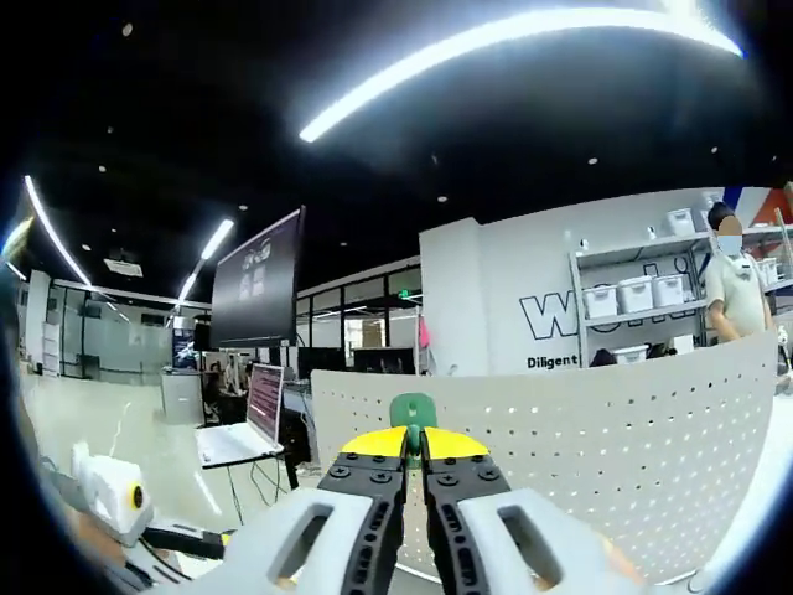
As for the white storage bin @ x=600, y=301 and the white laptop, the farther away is the white storage bin.
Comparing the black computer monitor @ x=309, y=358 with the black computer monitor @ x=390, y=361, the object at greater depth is the black computer monitor @ x=390, y=361.
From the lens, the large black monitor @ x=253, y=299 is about 654 millimeters away.
